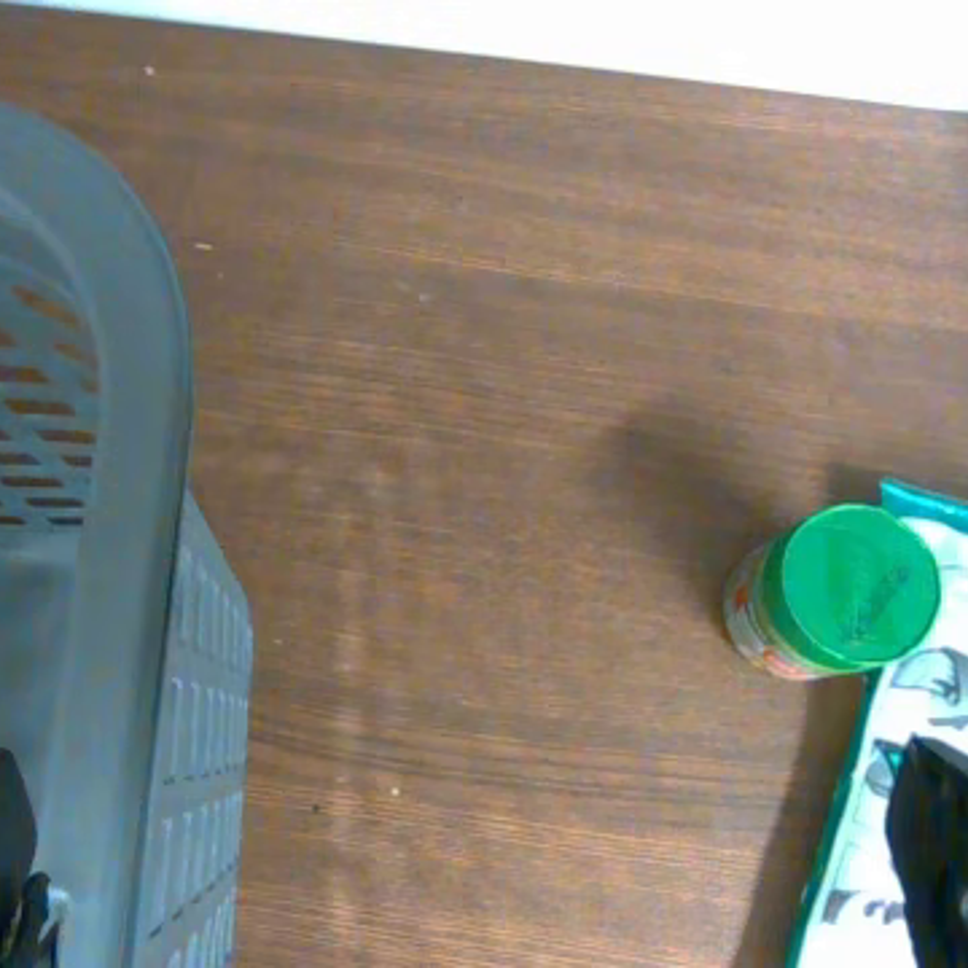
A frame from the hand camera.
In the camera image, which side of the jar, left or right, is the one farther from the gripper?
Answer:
Right.
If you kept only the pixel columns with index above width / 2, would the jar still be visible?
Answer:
Yes.
